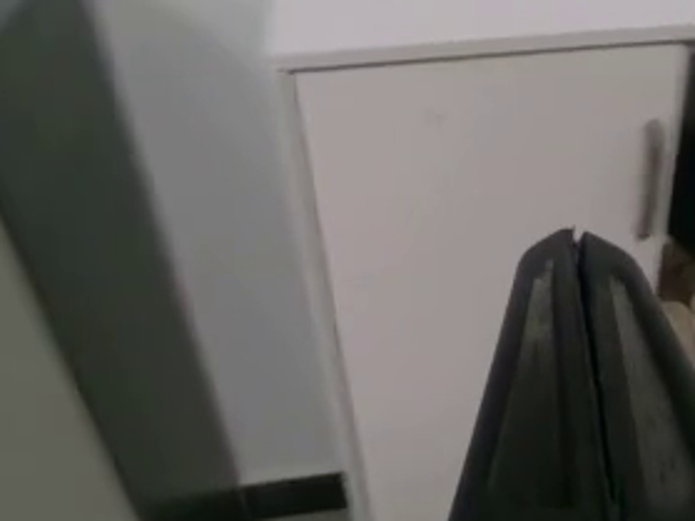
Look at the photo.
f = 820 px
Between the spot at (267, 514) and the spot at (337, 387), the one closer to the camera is the spot at (337, 387).
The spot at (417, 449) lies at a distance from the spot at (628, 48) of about 14.4 inches.
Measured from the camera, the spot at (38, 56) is 24.1 inches away.
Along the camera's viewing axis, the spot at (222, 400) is 39.8 inches out.
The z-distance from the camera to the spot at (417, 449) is 26.8 inches.
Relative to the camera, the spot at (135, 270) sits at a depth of 30.0 inches.
